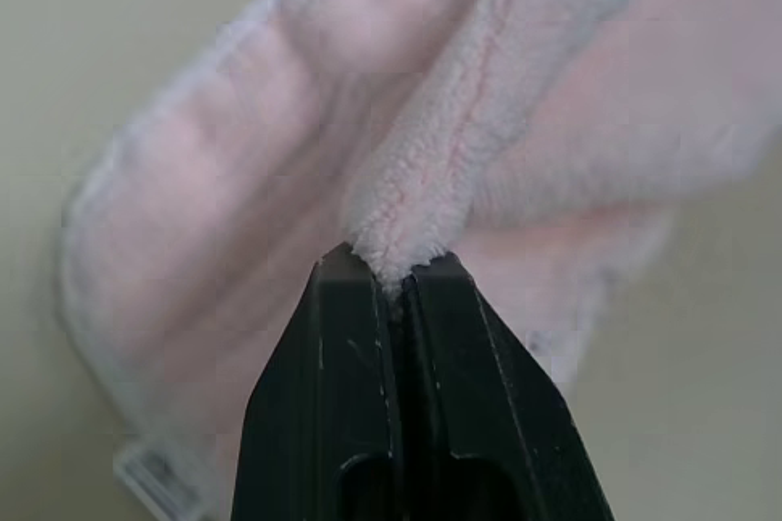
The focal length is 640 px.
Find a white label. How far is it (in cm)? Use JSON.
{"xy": [155, 468], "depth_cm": 14.2}
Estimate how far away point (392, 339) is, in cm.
7.7
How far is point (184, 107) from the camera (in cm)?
18.2
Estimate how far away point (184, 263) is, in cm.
16.2
